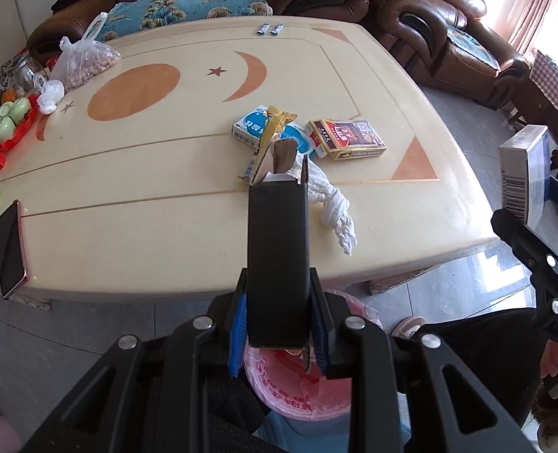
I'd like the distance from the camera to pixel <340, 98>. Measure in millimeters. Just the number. 404
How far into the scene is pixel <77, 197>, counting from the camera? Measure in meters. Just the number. 0.281
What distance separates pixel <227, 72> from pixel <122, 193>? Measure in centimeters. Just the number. 30.6
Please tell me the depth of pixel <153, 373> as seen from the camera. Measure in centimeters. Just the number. 6.5
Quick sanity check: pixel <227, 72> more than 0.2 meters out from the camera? Yes
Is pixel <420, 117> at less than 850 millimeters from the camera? Yes
